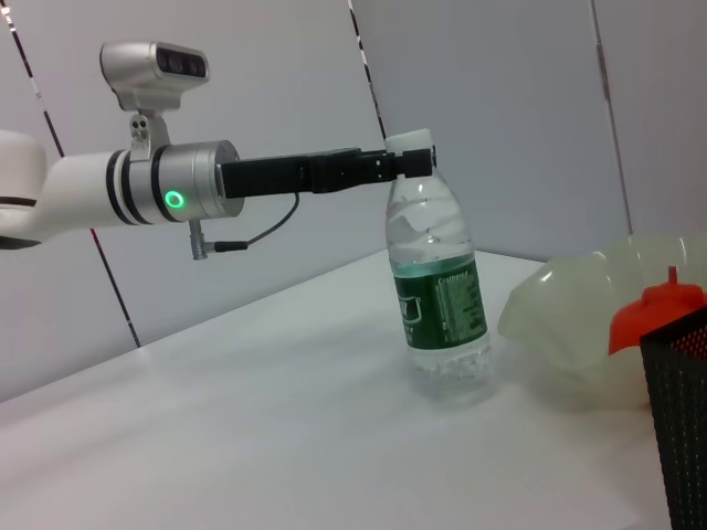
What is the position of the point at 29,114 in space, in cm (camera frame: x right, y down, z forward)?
(-36.9, -17.0, 75.2)

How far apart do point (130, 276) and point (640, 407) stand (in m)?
0.61

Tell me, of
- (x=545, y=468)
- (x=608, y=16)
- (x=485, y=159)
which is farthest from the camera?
(x=485, y=159)

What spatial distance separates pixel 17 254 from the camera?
0.77 meters

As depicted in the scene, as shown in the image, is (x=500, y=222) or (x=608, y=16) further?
(x=500, y=222)

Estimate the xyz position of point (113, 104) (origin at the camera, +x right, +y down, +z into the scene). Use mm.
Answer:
(-288, -189, 785)

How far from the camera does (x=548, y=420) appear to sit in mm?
438

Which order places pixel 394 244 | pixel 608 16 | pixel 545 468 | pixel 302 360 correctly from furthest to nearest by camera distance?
pixel 302 360
pixel 608 16
pixel 394 244
pixel 545 468

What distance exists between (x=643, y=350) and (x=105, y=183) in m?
0.37

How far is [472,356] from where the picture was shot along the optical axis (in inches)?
18.58

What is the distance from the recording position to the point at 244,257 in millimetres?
880

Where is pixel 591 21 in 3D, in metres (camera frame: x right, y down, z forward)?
(0.193, -0.205, 0.565)

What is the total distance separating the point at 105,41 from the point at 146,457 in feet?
1.60

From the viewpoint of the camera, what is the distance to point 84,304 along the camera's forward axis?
80.8 cm

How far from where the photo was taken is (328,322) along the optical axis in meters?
0.73

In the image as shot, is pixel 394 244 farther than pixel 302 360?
No

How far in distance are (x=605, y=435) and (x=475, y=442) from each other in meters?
0.08

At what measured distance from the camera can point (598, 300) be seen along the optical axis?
536 millimetres

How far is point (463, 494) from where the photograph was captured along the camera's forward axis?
15.27 inches

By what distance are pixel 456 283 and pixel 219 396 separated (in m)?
0.27

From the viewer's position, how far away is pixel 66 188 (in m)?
0.48

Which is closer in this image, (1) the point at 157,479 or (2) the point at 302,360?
(1) the point at 157,479

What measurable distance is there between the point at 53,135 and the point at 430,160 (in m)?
0.51
